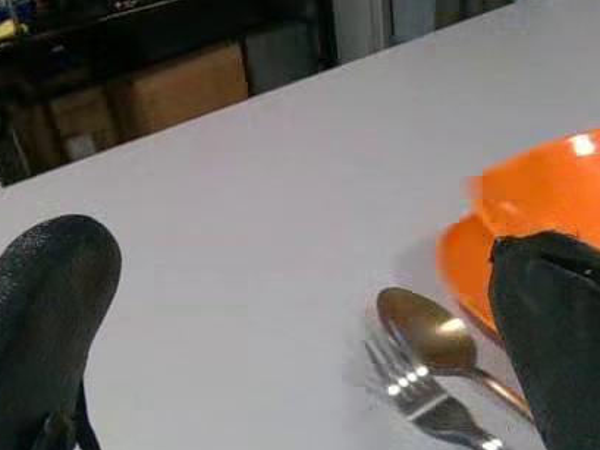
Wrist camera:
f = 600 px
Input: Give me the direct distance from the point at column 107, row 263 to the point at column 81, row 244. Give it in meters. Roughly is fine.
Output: Around 0.01 m, point to point.
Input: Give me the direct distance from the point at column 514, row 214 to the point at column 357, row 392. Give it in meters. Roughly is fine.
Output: Around 0.14 m, point to point.
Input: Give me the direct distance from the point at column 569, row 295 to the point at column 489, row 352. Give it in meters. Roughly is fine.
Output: Around 0.27 m, point to point.
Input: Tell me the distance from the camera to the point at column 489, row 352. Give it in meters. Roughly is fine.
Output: Its depth is about 0.33 m.
